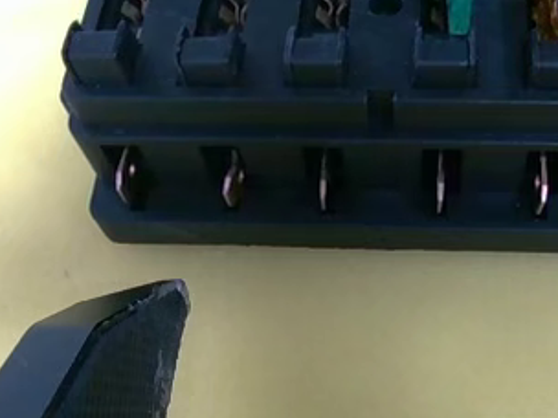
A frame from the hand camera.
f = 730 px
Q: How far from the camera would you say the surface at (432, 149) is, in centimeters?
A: 10.2 centimeters
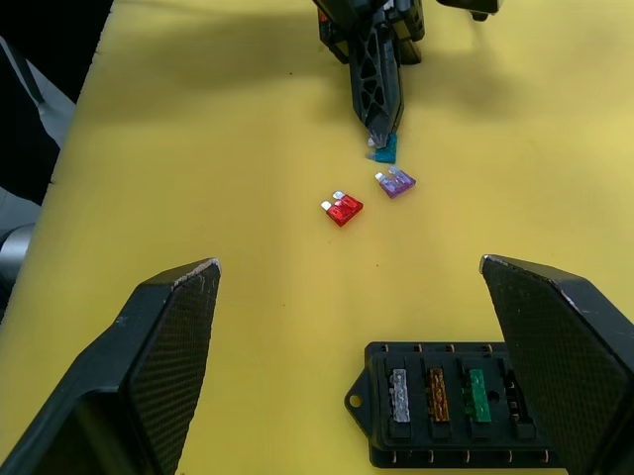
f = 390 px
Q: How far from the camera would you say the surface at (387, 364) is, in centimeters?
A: 16.5 centimeters
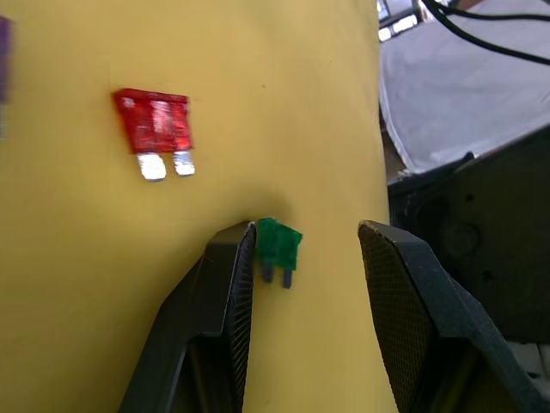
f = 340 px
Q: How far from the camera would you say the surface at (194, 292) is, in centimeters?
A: 6.5 centimeters
